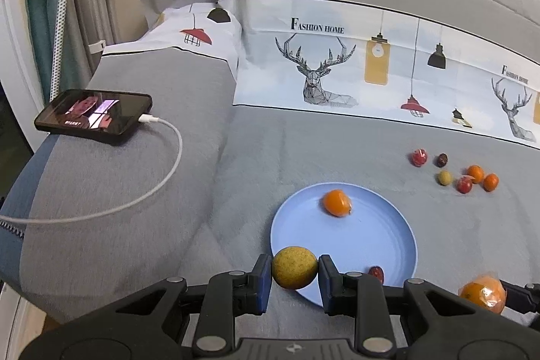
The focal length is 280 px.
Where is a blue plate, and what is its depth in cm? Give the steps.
Position in the image: (381, 239)
Opposite edges: (277, 210), (416, 246)
Apparent size = sqrt((416 - 277)**2 + (246 - 210)**2) = 144 px
Physical size ~ 20.0 cm
Distance from the camera = focal length * physical size / apparent size = 280 * 20.0 / 144 = 38.9 cm
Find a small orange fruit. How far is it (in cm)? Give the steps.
Position in the image: (336, 203)
Opposite edges: (326, 192), (347, 215)
Apparent size = sqrt((347 - 326)**2 + (215 - 192)**2) = 31 px
Physical size ~ 4.5 cm
Distance from the camera = focal length * physical size / apparent size = 280 * 4.5 / 31 = 40.6 cm
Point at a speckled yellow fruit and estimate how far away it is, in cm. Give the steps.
Position in the image: (294, 266)
Opposite edges: (295, 246), (295, 290)
Apparent size = 290 - 246 = 44 px
Physical size ~ 2.2 cm
Distance from the camera = focal length * physical size / apparent size = 280 * 2.2 / 44 = 14.0 cm
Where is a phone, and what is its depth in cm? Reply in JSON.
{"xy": [93, 116], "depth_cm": 25.0}
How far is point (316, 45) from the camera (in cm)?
61.2
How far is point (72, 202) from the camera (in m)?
0.196
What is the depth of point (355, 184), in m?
0.464
